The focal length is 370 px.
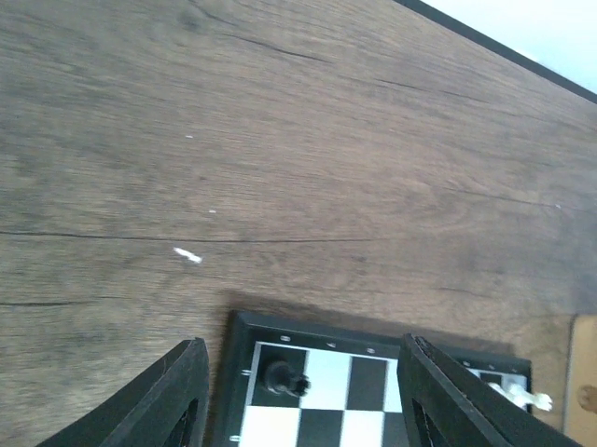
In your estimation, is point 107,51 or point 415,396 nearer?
point 415,396

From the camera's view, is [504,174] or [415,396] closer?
[415,396]

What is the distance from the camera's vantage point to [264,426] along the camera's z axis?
19.3cm

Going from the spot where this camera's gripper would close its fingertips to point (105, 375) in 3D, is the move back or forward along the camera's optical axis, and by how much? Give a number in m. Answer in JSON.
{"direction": "forward", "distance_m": 0.079}

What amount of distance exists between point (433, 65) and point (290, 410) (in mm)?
319

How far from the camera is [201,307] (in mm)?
202

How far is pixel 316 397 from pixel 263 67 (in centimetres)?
21.3

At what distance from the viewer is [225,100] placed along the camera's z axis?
9.01 inches

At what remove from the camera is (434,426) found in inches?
2.97

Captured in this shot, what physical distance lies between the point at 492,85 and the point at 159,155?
362mm

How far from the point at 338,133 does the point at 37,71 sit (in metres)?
0.183

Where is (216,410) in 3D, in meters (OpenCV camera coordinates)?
(-0.044, 0.095, 0.187)

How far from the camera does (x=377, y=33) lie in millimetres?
311

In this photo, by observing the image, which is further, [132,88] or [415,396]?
[132,88]

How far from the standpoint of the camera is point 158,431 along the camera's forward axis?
0.064 m

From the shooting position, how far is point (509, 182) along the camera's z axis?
1.245 feet

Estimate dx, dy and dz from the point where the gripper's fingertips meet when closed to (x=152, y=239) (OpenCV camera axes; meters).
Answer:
(-0.081, -0.028, 0.099)

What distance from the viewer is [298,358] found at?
0.209 metres

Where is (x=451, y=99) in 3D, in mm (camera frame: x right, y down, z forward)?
(143, -123, 350)

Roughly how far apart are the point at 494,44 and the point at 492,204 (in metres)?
0.215

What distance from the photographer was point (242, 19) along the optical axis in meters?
0.244

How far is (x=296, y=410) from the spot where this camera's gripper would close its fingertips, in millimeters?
128

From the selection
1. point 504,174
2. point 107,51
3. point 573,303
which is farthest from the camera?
point 573,303

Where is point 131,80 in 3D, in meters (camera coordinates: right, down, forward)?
(-0.095, -0.081, 0.202)

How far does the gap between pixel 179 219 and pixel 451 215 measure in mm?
234

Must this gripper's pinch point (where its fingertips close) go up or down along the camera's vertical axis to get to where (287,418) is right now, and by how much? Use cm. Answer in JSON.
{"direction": "down", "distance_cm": 7.1}

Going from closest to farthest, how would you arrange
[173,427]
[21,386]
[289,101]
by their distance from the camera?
[173,427]
[21,386]
[289,101]
